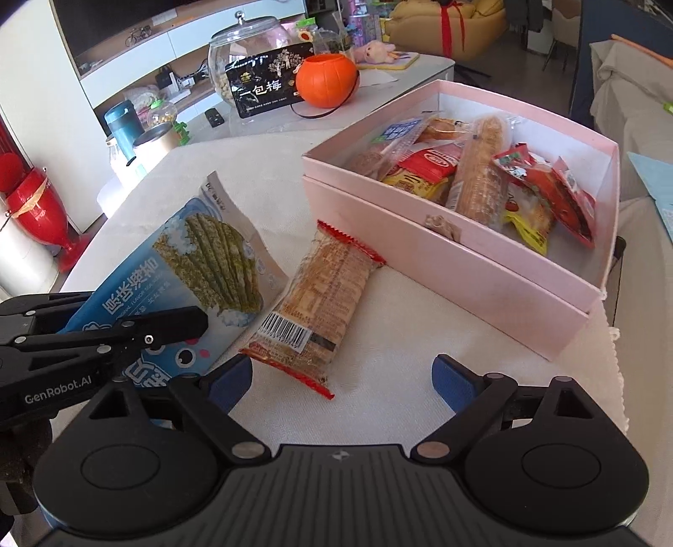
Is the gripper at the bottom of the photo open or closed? The gripper is open.
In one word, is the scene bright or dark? Bright
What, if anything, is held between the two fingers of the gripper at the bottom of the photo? Nothing is held between its two fingers.
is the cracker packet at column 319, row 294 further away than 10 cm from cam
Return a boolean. True
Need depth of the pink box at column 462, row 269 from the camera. ~15.6 cm
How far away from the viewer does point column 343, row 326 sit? ~17.8 cm
